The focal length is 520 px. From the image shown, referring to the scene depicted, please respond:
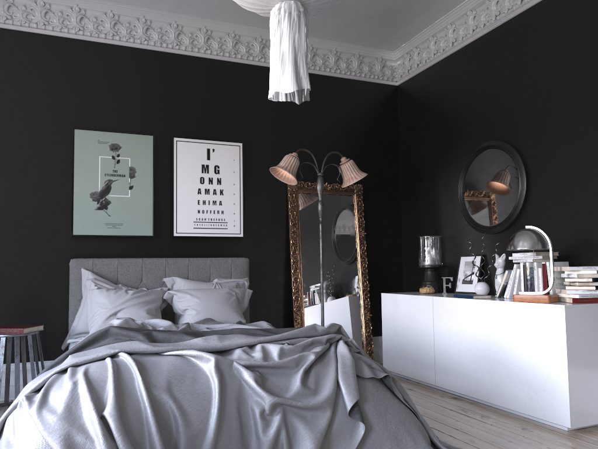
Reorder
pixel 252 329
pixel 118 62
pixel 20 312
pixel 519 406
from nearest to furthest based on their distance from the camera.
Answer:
1. pixel 252 329
2. pixel 519 406
3. pixel 20 312
4. pixel 118 62

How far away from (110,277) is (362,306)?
2.83m

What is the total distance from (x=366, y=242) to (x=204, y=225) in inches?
80.0

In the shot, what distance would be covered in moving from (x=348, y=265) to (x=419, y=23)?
2865mm

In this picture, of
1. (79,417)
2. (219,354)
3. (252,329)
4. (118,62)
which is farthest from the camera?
(118,62)

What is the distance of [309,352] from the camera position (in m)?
3.11

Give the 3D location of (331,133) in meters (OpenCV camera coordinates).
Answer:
(0.39, -1.23, 6.31)

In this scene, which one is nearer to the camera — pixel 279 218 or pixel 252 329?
pixel 252 329

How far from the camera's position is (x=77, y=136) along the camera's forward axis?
16.9 ft

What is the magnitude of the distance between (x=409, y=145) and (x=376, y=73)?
3.28 feet

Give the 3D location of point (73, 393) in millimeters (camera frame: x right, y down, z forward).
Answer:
(-1136, 799, 2606)

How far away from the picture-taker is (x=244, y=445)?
2.74 meters

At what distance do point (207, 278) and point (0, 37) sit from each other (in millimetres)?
3062

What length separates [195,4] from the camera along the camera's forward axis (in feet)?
17.6

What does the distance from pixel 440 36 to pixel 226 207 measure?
10.1 feet

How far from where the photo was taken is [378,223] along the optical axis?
6.48m

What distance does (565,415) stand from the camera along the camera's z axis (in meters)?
3.59

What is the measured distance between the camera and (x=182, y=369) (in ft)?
9.48

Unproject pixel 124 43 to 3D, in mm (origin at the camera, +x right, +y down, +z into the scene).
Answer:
(-1818, -1993, 5399)

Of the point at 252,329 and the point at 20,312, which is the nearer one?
the point at 252,329

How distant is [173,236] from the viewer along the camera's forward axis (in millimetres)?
5432

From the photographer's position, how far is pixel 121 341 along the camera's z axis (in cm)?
318

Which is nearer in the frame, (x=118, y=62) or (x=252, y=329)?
(x=252, y=329)
